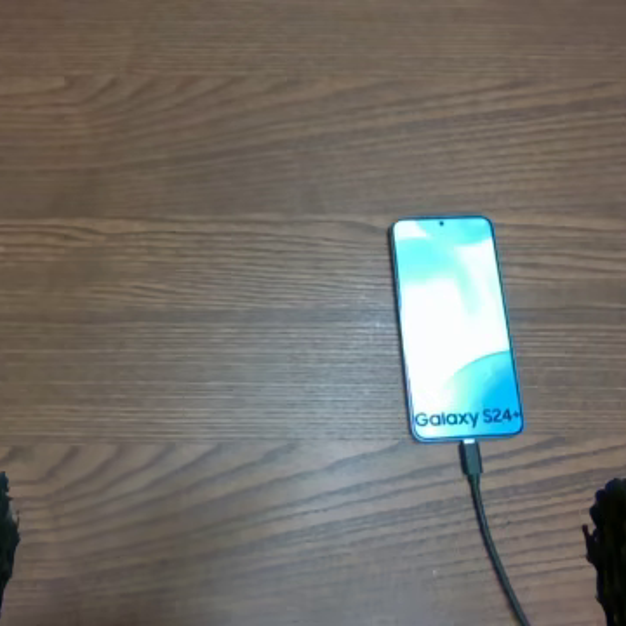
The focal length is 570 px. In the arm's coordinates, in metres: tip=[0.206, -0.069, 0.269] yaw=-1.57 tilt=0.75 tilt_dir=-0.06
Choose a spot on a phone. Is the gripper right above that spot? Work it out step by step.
Phone: at (454, 336)
Going straight down, the gripper lands at: (260, 491)
Offset right in the image ≈ 0.131 m
Offset up in the image ≈ 0.102 m
Image right, in the arm's axes = (cos(yaw), sin(yaw)) = (cos(-1.57), sin(-1.57)) = (0.001, -1.000)
Image up, in the arm's axes = (-sin(yaw), cos(yaw)) = (1.000, 0.001)
Move = offset right × image right + offset up × image up = 0.131 × (0.001, -1.000) + 0.102 × (1.000, 0.001) = (0.102, -0.131) m
New position = tip + move = (0.206, -0.069) + (0.102, -0.131) = (0.308, -0.200) m
Distance to move = √(0.102² + (-0.131)²) = 0.166 m
Lined up (within 0.02 m)? 0.166 ≥ 0.02, so no
